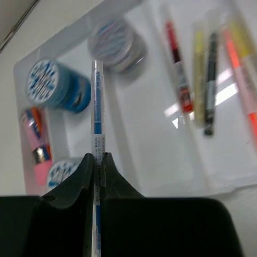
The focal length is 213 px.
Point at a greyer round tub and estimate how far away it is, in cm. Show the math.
Pixel: (117, 43)
Edges: (98, 22), (133, 68)
Span in the image = sqrt((133 - 98)**2 + (68 - 22)**2) = 58 px
True span ~ 7.3 cm
Distance = focal length * true span / span in the image = 213 * 7.3 / 58 = 26.8 cm
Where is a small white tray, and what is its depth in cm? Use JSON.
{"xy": [149, 160], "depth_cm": 25.9}
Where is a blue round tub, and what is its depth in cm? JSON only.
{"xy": [56, 85], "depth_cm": 26.2}
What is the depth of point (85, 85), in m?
0.301
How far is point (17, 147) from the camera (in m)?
0.411
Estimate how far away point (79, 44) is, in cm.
34.1
